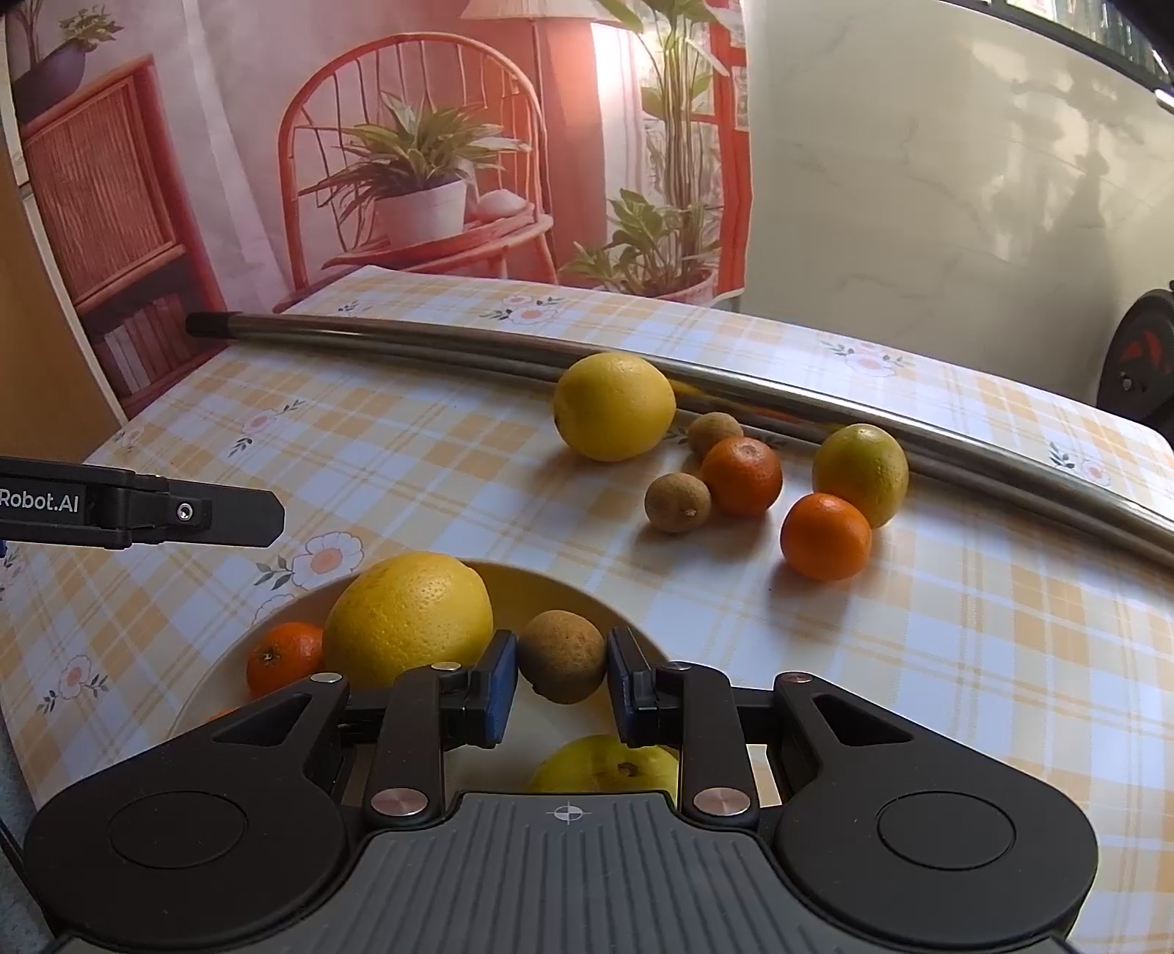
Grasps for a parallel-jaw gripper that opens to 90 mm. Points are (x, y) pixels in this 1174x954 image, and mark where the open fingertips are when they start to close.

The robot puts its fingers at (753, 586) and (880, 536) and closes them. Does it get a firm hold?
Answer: Yes

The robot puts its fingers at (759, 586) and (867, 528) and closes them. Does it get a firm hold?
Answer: Yes

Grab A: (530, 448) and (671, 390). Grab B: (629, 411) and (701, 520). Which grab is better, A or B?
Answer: A

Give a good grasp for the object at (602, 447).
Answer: [[528, 420], [704, 424]]

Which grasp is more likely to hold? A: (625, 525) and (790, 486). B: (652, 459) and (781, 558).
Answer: A

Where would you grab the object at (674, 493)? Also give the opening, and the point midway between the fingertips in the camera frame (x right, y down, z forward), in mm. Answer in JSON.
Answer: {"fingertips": [[688, 470], [742, 545]], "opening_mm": 52, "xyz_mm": [67, -4, 241]}

